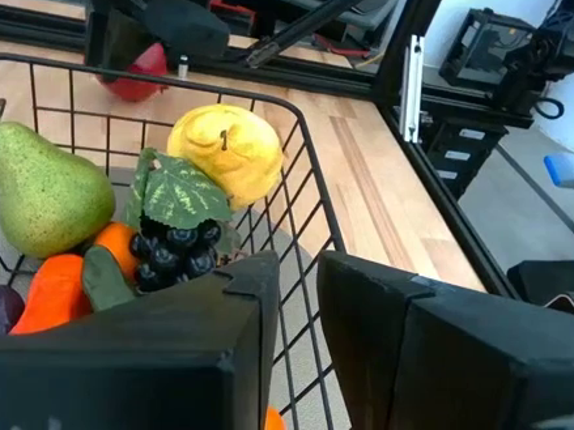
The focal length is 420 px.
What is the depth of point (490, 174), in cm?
237.1
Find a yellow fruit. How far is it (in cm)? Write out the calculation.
Location: (224, 137)
Edges: (187, 112), (274, 185)
Apparent span = √((274 - 187)² + (185 - 112)²) = 114 px
True span ≈ 7.4 cm
Distance = focal length × true span / apparent span = 420 × 7.4 / 114 = 27.3 cm
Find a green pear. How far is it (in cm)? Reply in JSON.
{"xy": [55, 199], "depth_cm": 24.9}
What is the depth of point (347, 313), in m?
0.082
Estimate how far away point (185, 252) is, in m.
0.232
